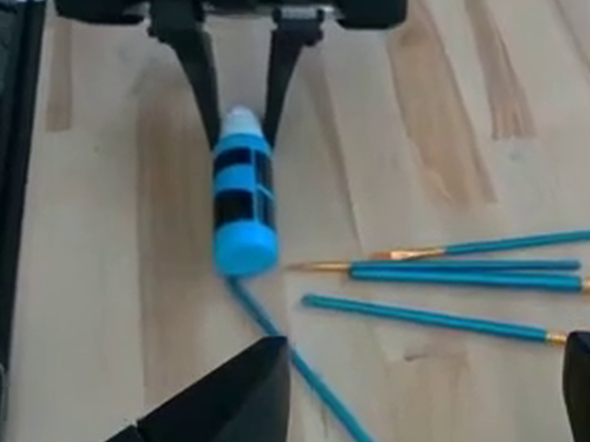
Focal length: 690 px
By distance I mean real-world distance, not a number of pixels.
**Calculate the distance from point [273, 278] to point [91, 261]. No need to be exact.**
10 centimetres.

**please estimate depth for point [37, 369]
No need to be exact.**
35 centimetres.

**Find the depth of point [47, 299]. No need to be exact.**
38 centimetres.

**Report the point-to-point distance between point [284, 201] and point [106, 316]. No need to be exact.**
12 centimetres.

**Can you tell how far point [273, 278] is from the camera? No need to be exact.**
38 centimetres.

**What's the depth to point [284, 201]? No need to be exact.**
41 centimetres.

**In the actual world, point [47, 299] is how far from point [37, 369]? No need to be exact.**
4 centimetres.

